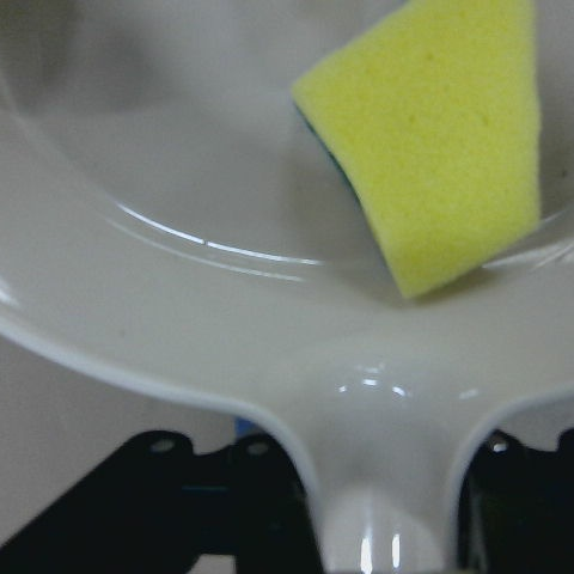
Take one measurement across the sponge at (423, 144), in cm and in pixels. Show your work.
Actual span ~ 5.2 cm
Edges: (351, 185), (536, 82)
Span in the image = sqrt((536 - 351)**2 + (185 - 82)**2) = 212 px
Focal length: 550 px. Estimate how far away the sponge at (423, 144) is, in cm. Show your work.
Depth = focal length * actual span / span in the image = 550 * 5.2 / 212 = 13.5 cm
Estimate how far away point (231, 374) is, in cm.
13.6
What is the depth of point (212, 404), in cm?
12.7
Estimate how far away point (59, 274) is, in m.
0.14
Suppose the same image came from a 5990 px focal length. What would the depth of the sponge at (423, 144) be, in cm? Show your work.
Depth = focal length * actual span / span in the image = 5990 * 5.2 / 212 = 146.9 cm
